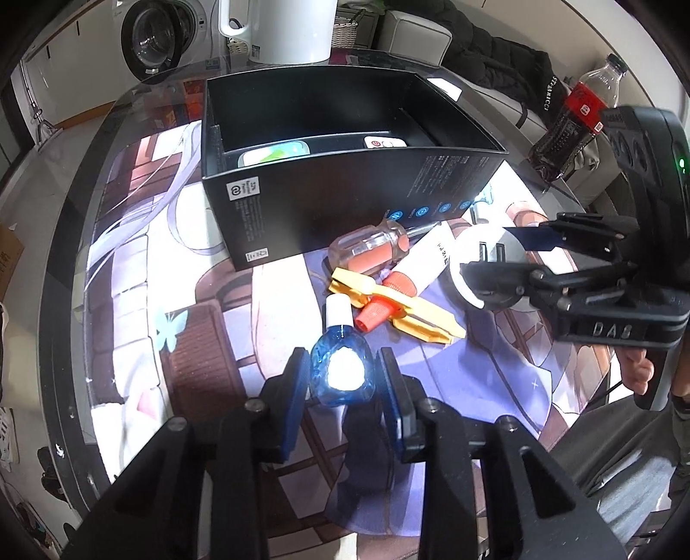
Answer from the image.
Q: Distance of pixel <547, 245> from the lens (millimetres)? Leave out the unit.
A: 147
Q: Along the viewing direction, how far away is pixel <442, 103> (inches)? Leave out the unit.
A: 6.4
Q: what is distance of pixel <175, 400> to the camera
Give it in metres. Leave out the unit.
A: 0.111
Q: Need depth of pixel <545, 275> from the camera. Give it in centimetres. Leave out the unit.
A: 10.5
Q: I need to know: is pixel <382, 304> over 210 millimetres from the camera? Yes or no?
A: no
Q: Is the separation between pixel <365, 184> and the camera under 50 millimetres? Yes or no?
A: no
